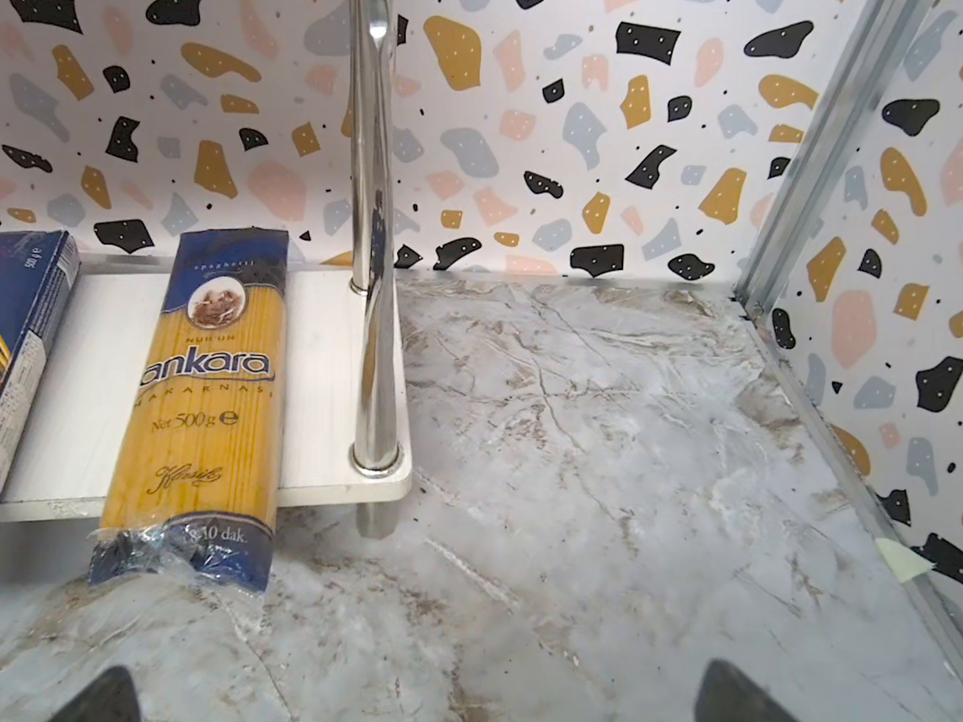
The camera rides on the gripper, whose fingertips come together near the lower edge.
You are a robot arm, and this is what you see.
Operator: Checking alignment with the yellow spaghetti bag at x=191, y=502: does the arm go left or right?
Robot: left
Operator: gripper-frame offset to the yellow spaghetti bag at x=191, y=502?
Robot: left by 10.7 centimetres, down by 8.2 centimetres and forward by 14.8 centimetres
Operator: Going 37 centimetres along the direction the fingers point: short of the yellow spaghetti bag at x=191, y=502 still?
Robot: no
